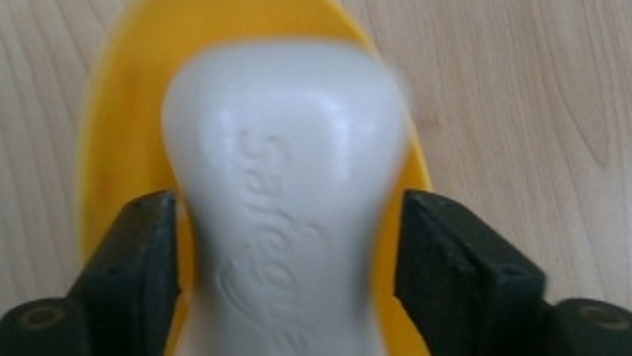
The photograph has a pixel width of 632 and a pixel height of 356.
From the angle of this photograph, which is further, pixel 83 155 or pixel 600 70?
pixel 600 70

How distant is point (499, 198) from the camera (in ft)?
0.598

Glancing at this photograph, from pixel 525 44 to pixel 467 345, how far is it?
0.147 metres

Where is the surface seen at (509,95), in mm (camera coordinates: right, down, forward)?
(67, -29, 188)

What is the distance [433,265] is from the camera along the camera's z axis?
3.34 inches

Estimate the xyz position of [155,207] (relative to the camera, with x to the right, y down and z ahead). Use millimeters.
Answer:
(-29, 5, 86)

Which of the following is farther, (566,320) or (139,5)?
(139,5)

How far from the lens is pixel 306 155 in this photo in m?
0.082

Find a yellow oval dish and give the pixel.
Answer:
[118, 159]

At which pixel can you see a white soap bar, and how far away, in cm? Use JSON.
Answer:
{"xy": [286, 240], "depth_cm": 8.2}

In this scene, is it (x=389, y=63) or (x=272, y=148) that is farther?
(x=389, y=63)

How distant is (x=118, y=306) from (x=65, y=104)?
106 mm

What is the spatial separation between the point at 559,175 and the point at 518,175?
1.6 cm

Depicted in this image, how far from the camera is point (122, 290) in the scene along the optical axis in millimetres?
65

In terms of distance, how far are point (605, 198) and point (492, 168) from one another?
1.74 inches

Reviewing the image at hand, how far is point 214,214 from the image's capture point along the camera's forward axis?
0.082 meters

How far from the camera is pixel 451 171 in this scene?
17.9 cm

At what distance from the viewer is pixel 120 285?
65 mm

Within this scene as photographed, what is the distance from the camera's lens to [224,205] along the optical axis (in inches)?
3.20
